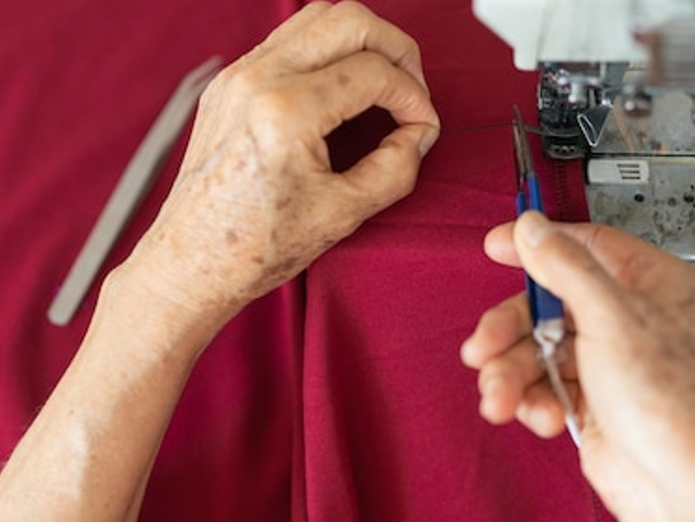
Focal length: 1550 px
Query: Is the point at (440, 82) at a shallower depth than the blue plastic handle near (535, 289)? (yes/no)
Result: no
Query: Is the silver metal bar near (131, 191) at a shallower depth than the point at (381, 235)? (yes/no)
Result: no
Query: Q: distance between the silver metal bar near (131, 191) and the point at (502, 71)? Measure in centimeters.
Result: ~19.1 cm
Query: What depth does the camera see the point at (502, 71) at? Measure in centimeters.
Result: ~65.4 cm
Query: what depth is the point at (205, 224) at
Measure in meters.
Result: ~0.602 m
